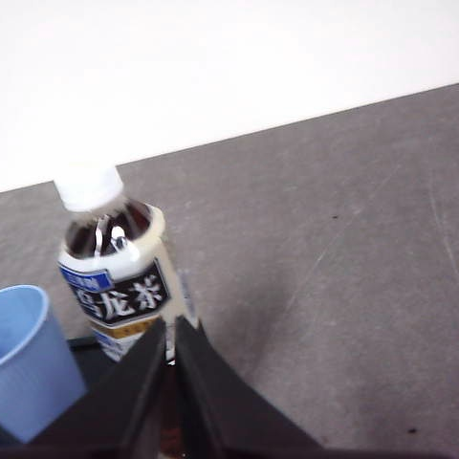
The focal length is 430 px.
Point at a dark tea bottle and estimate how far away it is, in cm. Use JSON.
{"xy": [118, 277], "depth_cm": 20.9}
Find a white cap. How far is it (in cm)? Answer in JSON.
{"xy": [88, 185], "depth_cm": 20.5}
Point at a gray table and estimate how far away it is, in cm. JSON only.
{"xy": [333, 249], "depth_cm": 41.2}
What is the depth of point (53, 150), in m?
0.743
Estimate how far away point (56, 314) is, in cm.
45.5
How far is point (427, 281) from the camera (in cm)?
34.8
